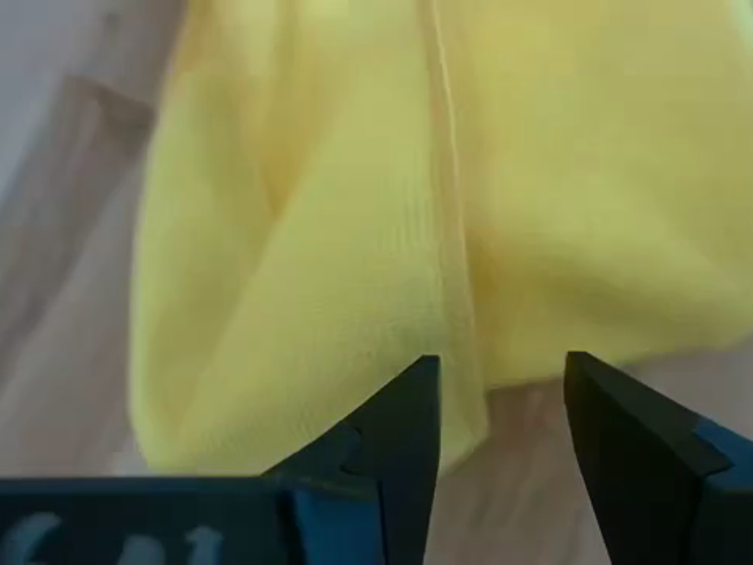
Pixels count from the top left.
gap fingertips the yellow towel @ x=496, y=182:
4.7 cm
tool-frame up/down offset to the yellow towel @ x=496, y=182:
up by 3.7 cm
